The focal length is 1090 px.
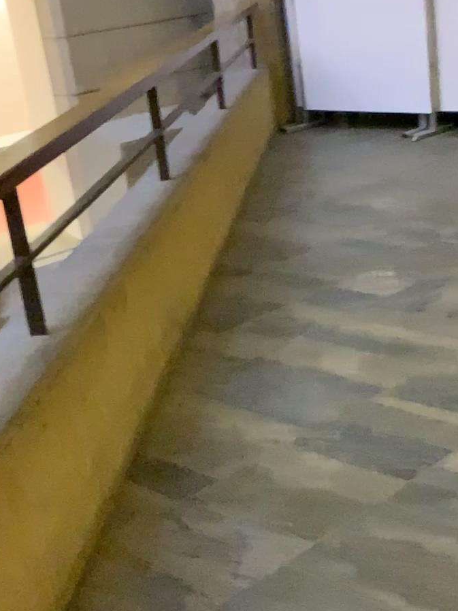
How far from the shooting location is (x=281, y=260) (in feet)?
15.7

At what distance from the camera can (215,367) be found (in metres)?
3.76

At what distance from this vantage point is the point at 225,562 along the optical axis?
2.54 meters

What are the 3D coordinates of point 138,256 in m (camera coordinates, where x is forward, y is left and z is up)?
(3.72, 0.30, 0.17)

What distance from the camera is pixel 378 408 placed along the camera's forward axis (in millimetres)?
3242

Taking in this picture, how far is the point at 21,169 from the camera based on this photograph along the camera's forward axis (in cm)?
266

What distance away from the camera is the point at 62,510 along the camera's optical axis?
8.32 feet

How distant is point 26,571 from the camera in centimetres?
227

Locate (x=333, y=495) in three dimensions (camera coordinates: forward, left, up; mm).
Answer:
(2774, -267, -490)

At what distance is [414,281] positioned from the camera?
4.34 meters

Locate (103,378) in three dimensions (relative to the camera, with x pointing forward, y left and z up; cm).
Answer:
(302, 35, -20)

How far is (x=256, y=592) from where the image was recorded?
7.86 feet
